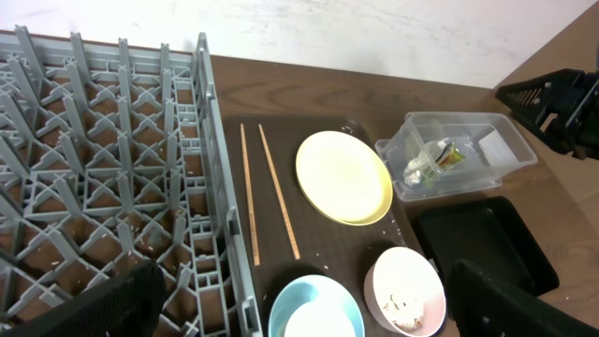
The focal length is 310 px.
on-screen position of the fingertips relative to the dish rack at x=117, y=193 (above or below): Below.
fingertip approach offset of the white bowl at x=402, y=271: 0.275 m.
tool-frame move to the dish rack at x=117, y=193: 0.231 m left, 0.122 m down, 0.255 m forward.
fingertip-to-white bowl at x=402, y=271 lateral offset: 0.153 m right.
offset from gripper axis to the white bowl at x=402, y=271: 0.153 m right, 0.270 m down.
